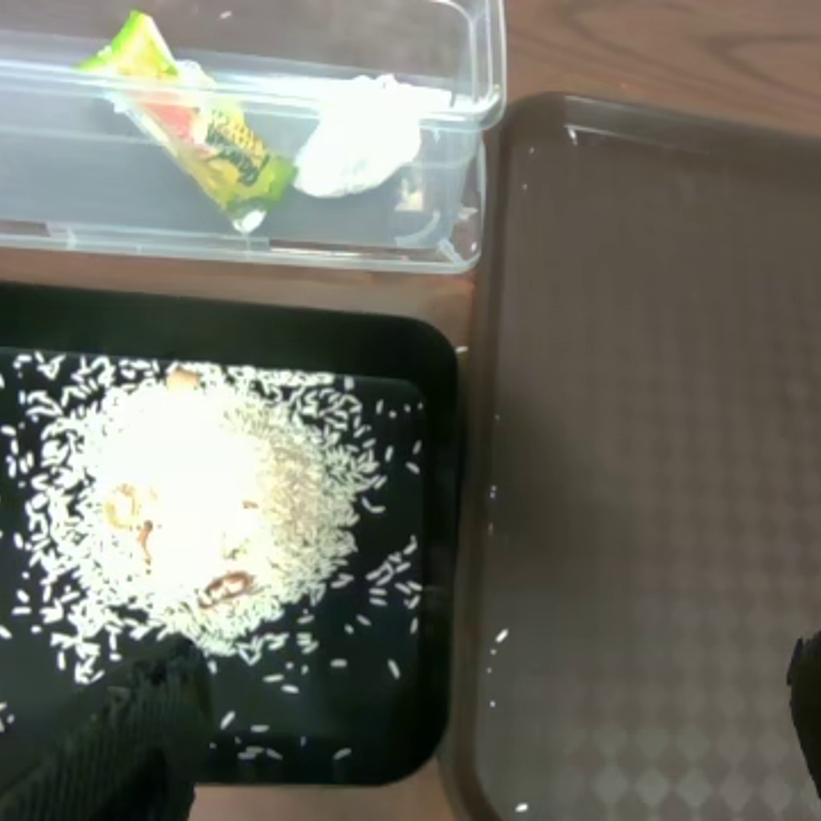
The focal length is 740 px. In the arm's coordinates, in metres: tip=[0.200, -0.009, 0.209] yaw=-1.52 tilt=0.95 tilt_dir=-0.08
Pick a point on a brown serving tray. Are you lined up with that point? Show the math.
Brown serving tray: pixel (751, 480)
Spot straight below the gripper: (388, 754)
Offset right in the picture: about 0.168 m
Offset up in the picture: about 0.127 m
Picture right, in the arm's axes = (cos(yaw), sin(yaw)) = (cos(-1.52), sin(-1.52)) = (0.051, -0.999)
Picture up, in the arm's axes = (-sin(yaw), cos(yaw)) = (0.999, 0.051)
Move = offset right * picture right + offset up * picture up = 0.168 * (0.051, -0.999) + 0.127 * (0.999, 0.051) = (0.135, -0.161) m
New position = tip + move = (0.200, -0.009) + (0.135, -0.161) = (0.335, -0.170) m
Length of the move = sqrt(0.135^2 + (-0.161)^2) = 0.210 m
Lined up (within 0.02 m)? 0.210 >= 0.02, so no
